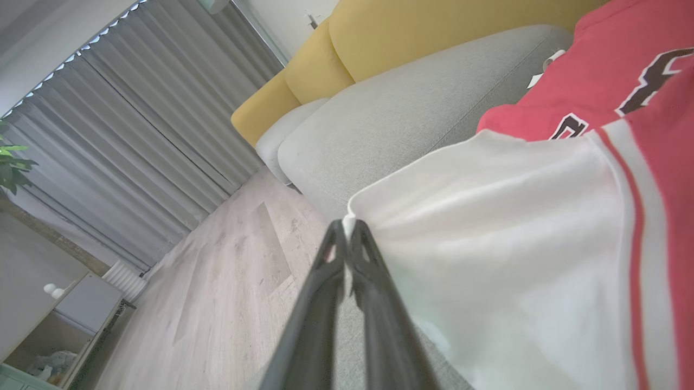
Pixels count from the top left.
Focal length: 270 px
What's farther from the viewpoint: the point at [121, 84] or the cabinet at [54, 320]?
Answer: point at [121, 84]
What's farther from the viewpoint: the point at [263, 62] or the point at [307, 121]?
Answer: point at [263, 62]
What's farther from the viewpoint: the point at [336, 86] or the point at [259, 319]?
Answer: point at [336, 86]
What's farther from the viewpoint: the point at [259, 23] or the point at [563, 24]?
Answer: point at [259, 23]
